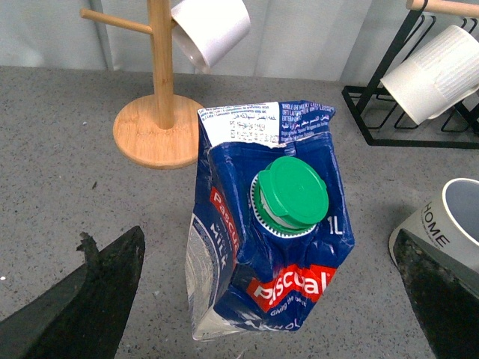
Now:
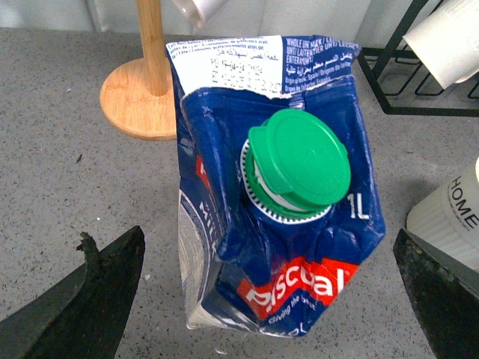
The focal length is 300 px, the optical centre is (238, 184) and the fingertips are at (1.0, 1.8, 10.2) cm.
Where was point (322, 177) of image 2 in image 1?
[308, 204]
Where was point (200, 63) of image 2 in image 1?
[222, 124]
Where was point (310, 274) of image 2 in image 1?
[302, 278]
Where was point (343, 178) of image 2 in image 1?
[323, 204]
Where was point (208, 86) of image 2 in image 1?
[228, 141]
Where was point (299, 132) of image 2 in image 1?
[292, 172]
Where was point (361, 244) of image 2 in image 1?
[337, 252]
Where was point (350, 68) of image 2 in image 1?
[328, 125]
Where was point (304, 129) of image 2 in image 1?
[295, 170]
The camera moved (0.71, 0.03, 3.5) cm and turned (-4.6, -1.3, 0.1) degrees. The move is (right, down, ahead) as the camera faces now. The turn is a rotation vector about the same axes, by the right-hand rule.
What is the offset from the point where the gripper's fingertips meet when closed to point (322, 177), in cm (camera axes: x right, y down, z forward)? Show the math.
Same point in image 1: (308, 204)
Lens distortion: small
Corrected for the turn = (308, 204) rotated by (4.6, 1.3, -0.1) degrees = (315, 180)
Parallax in x = 315 - 322 = -7 px, too small to triangulate
Estimated depth ≈ 8.0 cm
Right of the camera = (x - centre x) × depth / focal length = (322 - 238) × 8.0 / 300 = 2.2 cm
Down from the camera = (y - centre y) × depth / focal length = (177 - 184) × 8.0 / 300 = -0.2 cm
Offset = (right, down, depth) - fingertips = (2.2, -0.2, 8.0) - (1.0, 1.8, 10.2) = (1.2, -2.0, -2.2) cm
Between the fingers? no
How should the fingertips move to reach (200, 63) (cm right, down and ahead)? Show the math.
Same point in image 1: (222, 124)
Lens distortion: small
Corrected for the turn = (222, 124) rotated by (4.6, 1.3, -0.1) degrees = (228, 99)
Parallax in y = 99 - 63 = 36 px
Pixels from centre = 99 - 184 = -85 px
Depth = (focal length × move down - pixels from centre × move ahead) / parallax = (300 × 0.03 - (-85) × 3.5) / 36 = (9 - (-297.5)) / 36 = 306.5 / 36 = 8.5 cm
Right of the camera = (x - centre x) × depth / focal length = (200 - 238) × 8.5 / 300 = -1.1 cm
Down from the camera = (y - centre y) × depth / focal length = (63 - 184) × 8.5 / 300 = -3.4 cm
Offset = (right, down, depth) - fingertips = (-1.1, -3.4, 8.5) - (1.0, 1.8, 10.2) = (-2.1, -5.2, -1.7) cm
Between the fingers? no
